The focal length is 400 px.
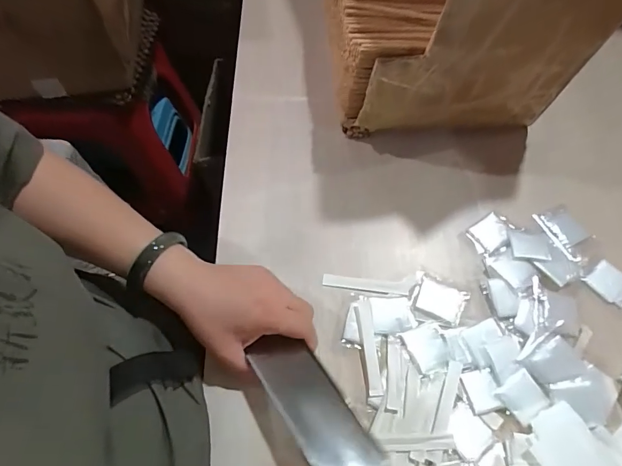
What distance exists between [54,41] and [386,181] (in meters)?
0.56

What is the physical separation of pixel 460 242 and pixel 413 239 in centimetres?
5.3

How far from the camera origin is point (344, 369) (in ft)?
1.30

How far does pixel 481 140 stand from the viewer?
0.51 meters

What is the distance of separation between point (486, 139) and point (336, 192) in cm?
20.5

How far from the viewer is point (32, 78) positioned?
70.1 cm

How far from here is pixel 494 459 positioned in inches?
13.91

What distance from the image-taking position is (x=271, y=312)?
1.151 feet

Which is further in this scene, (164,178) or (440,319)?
(164,178)

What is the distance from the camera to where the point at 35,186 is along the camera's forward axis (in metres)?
0.33

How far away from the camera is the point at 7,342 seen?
0.669ft

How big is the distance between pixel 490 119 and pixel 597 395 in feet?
1.06

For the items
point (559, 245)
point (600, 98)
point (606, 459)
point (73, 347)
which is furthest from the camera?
point (600, 98)

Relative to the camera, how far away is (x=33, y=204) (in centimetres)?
32.6

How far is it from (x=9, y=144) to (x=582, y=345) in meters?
0.56

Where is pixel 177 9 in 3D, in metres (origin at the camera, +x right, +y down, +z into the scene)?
(-0.323, -0.540, 0.960)

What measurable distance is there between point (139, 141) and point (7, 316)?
699 millimetres

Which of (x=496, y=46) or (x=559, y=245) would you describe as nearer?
(x=496, y=46)

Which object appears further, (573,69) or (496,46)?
(573,69)

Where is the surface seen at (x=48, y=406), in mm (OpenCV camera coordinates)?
(-145, 96, 220)

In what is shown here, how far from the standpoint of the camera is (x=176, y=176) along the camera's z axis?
92.7cm

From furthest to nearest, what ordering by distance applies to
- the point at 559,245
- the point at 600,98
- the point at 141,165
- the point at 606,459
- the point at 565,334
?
the point at 141,165
the point at 600,98
the point at 559,245
the point at 565,334
the point at 606,459

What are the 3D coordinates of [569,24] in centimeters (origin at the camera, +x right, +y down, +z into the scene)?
(23.8, -19.2, 36.5)
